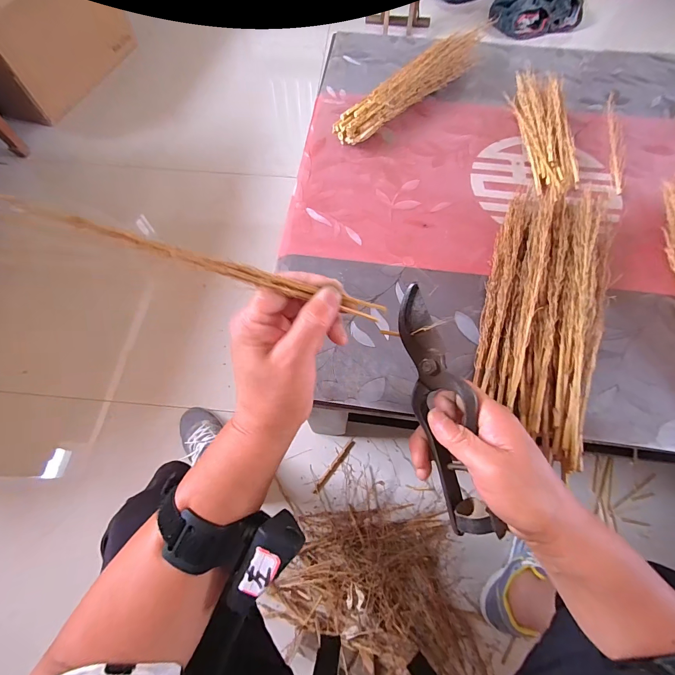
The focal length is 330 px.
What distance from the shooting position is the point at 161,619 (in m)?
0.225

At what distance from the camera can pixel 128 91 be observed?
4.412 ft

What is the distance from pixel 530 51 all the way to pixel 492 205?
386 millimetres

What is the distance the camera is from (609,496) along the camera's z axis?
29.05 inches

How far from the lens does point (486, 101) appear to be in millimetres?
537

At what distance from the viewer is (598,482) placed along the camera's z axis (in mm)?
740

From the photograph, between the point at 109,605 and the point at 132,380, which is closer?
the point at 109,605

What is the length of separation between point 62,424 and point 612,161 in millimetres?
1887

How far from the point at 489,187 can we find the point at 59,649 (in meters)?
0.614

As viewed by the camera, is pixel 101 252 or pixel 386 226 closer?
pixel 386 226

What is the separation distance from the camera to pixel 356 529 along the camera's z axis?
67.8cm

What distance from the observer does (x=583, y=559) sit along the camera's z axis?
211mm

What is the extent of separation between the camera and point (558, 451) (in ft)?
1.015

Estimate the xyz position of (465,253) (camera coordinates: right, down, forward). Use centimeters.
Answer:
(15.7, -10.3, 41.2)

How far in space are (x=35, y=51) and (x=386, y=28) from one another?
1281 millimetres

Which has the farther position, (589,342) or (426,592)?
(426,592)

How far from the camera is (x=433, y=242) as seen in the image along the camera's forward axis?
419 millimetres

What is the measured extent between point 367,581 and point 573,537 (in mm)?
551

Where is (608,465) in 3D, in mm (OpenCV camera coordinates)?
(610, 288, 753)

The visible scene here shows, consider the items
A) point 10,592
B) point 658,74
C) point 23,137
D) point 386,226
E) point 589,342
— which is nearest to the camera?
point 589,342

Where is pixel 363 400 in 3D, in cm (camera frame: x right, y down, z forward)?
(2.6, 6.3, 33.7)

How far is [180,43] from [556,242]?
175.9 cm

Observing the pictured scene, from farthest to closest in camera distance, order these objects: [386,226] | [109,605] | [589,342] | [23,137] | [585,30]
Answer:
[585,30]
[23,137]
[386,226]
[589,342]
[109,605]
